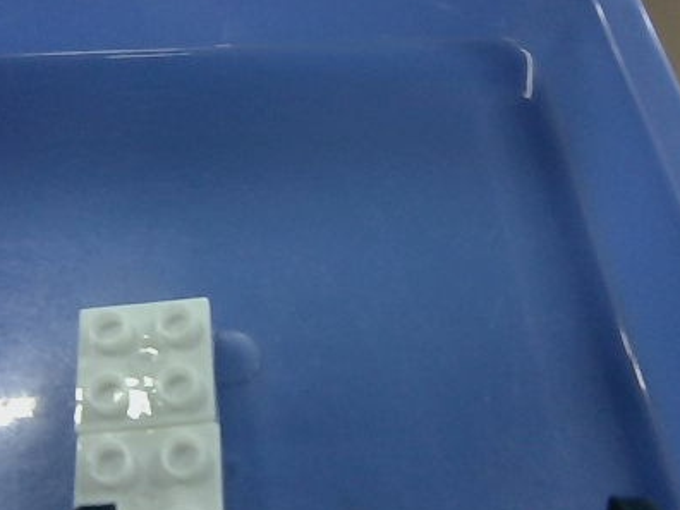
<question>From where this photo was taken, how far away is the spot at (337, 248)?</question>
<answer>The camera is 9.1 in from the spot at (337, 248).</answer>
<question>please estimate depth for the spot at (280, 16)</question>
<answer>That's 10.5 in.</answer>
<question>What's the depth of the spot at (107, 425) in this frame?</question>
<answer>The camera is 7.1 in from the spot at (107, 425).</answer>
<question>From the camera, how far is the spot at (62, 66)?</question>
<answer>Roughly 10.3 in from the viewpoint.</answer>
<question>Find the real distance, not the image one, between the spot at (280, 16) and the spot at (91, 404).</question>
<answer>About 5.8 in, straight-line.</answer>
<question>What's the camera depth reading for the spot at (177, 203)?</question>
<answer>Depth: 9.3 in.</answer>
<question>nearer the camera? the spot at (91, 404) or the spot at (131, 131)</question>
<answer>The spot at (91, 404) sits closer.</answer>
